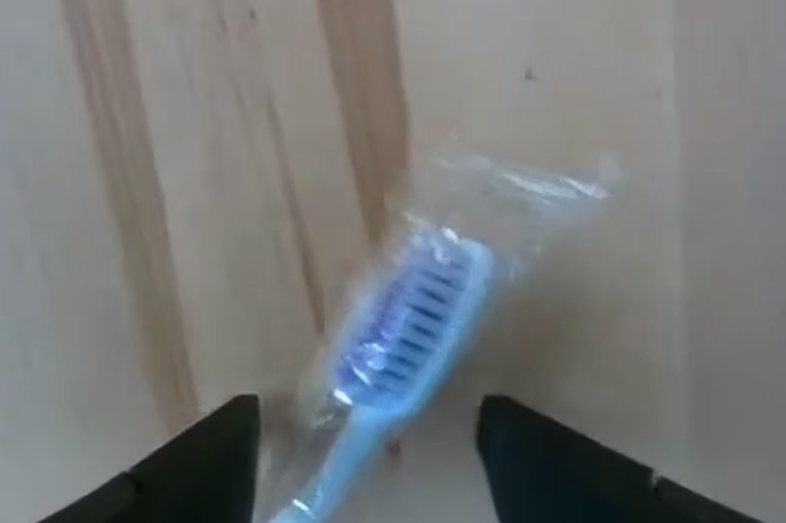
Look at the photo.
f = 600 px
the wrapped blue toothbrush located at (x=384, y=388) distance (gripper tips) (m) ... 0.027
